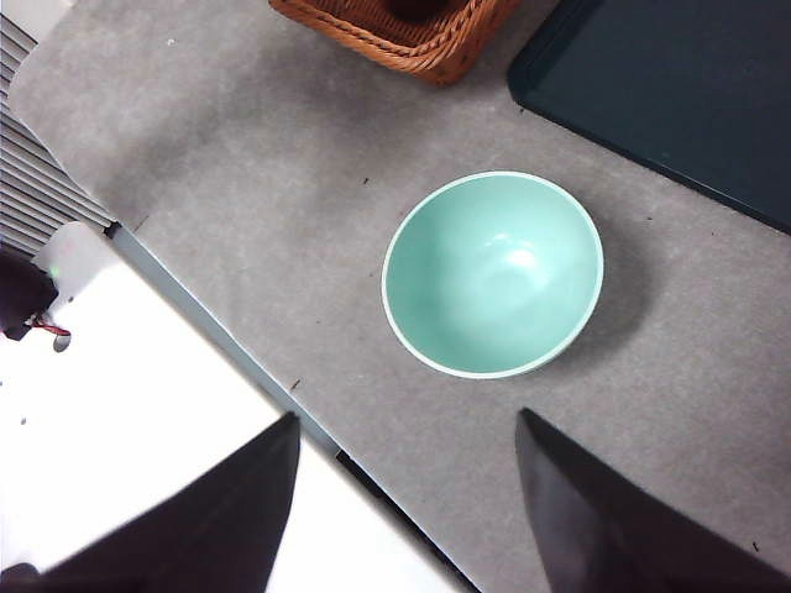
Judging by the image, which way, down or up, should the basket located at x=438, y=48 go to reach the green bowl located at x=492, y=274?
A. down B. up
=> A.
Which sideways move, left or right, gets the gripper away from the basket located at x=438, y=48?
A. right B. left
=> B.
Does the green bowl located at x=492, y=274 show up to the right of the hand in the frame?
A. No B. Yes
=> B.
